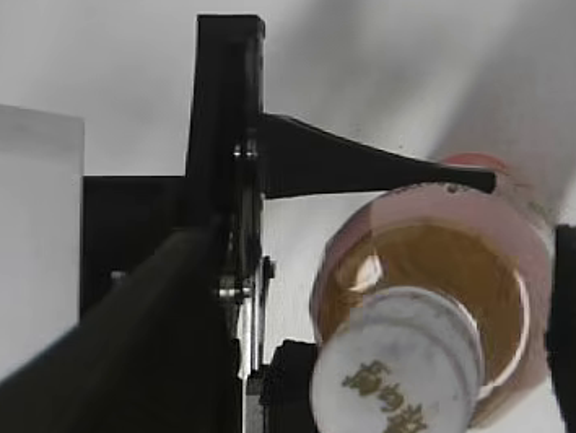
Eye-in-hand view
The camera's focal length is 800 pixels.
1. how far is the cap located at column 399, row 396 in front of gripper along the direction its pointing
1.5 cm
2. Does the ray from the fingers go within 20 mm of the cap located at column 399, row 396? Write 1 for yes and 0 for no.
0
